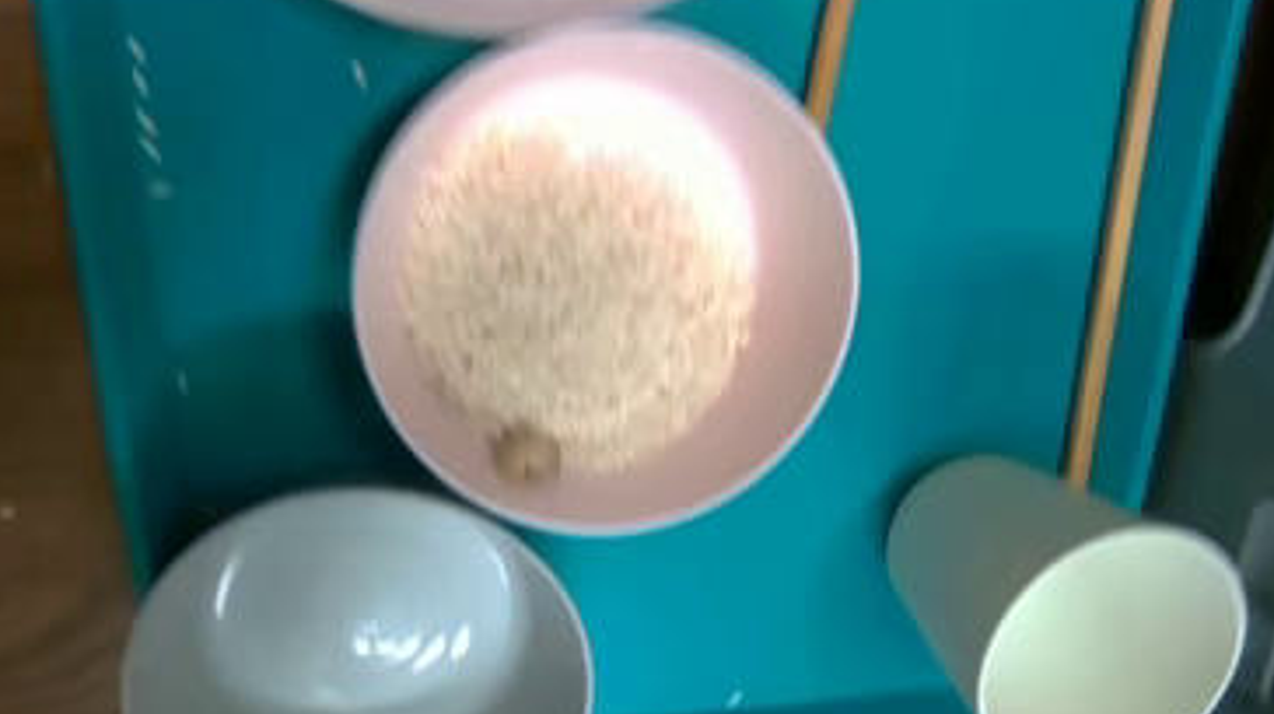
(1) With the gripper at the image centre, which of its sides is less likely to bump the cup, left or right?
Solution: left
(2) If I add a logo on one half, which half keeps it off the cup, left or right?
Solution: left
